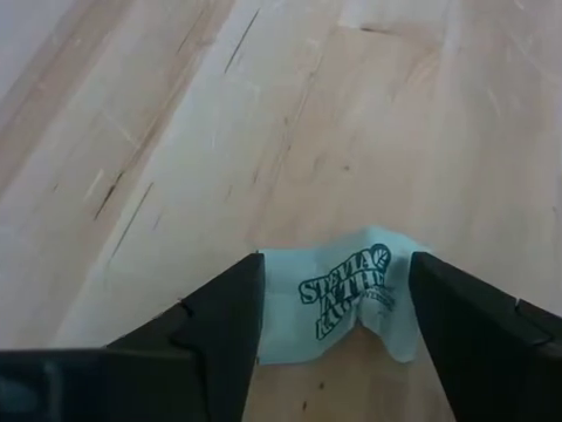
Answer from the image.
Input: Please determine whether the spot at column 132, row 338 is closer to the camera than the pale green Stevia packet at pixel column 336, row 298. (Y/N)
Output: Y
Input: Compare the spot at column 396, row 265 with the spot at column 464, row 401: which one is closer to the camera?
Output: The nearer one is the spot at column 464, row 401.
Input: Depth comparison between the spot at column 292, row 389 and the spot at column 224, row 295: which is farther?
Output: That would be the spot at column 292, row 389.
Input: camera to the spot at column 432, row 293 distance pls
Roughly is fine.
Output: Roughly 89mm from the viewpoint.
